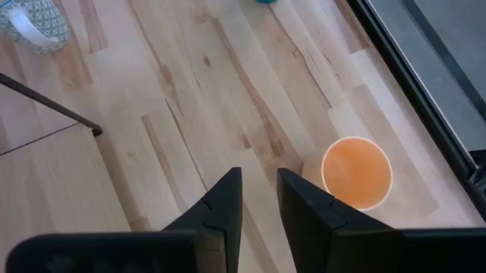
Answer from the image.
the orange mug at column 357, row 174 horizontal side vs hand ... right
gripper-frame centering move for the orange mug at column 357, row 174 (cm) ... right by 14.9, down by 11.3
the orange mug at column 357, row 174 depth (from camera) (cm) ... 34.2
